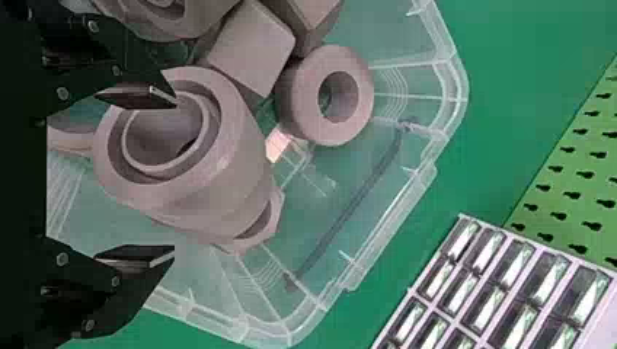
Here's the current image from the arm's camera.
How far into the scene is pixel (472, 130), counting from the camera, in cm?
52.5 cm
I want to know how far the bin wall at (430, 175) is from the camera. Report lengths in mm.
281 mm
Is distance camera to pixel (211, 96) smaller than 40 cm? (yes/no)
yes
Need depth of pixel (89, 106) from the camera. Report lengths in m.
0.249 m
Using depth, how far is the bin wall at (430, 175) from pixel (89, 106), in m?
0.291 m
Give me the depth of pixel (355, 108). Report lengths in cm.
32.5 cm
